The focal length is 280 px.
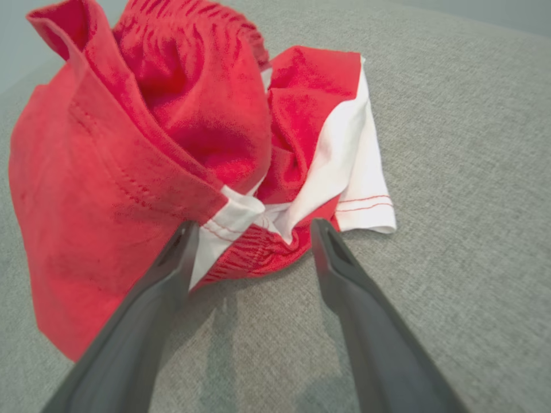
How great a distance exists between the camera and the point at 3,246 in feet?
0.611

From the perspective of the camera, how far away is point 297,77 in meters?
0.164

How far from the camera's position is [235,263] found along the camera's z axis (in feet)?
0.381

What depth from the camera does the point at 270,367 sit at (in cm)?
11.4

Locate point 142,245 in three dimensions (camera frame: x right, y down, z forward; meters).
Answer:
(-0.047, 0.014, 0.097)

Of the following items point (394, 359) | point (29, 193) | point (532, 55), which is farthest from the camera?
point (532, 55)

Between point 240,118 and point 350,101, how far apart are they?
0.080m

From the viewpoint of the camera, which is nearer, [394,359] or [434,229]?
[394,359]

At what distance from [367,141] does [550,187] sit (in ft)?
0.267

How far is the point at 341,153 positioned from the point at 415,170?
1.63 inches

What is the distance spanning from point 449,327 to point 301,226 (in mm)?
67

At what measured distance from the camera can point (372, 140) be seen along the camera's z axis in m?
0.153

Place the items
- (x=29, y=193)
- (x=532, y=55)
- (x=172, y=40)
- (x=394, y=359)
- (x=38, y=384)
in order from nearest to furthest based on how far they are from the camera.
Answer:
(x=394, y=359)
(x=172, y=40)
(x=29, y=193)
(x=38, y=384)
(x=532, y=55)

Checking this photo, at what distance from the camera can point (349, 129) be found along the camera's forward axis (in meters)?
0.141

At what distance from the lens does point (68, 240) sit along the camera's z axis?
94 millimetres

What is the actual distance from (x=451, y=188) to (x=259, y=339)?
112 mm

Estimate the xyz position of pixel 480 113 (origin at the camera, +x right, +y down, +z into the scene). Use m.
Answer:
(0.112, -0.051, 0.165)

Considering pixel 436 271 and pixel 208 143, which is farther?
pixel 436 271

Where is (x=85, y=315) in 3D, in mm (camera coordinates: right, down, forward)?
(-74, 43, 103)

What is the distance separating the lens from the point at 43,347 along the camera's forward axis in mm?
141

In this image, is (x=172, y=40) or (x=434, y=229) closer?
(x=172, y=40)

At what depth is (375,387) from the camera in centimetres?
6.0

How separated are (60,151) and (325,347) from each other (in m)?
0.124
